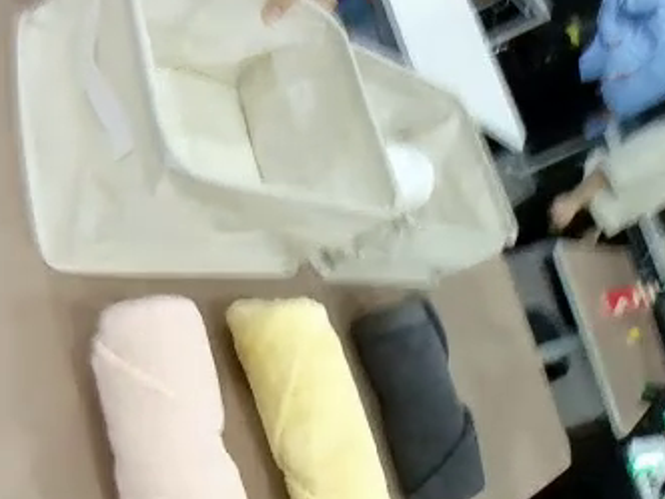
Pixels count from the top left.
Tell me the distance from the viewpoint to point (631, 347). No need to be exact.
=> 220 cm from the camera.
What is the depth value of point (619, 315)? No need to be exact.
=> It's roughly 220 cm from the lens.
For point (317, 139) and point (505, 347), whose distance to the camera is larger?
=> The farther one is point (505, 347).
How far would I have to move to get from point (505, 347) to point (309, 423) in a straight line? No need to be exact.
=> approx 61 cm
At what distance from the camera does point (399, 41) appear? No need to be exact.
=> Its depth is about 128 cm.
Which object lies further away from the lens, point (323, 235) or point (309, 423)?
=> Point (323, 235), I'd say.
